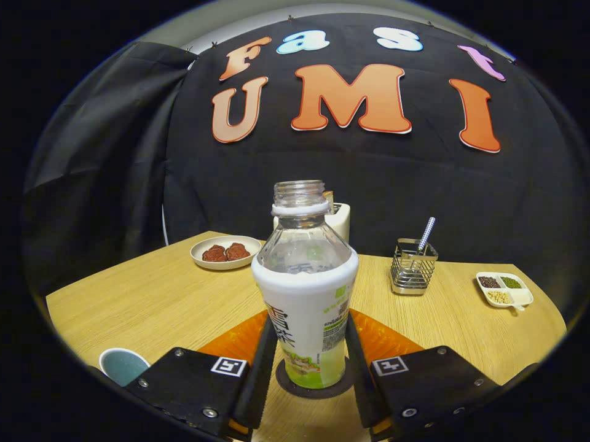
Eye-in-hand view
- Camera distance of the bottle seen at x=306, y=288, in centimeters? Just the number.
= 8.3
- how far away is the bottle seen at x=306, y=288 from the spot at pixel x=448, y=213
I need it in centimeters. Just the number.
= 50.2
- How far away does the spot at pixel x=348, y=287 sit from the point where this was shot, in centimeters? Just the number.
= 9.2
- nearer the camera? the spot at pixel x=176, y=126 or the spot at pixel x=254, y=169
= spot at pixel x=254, y=169
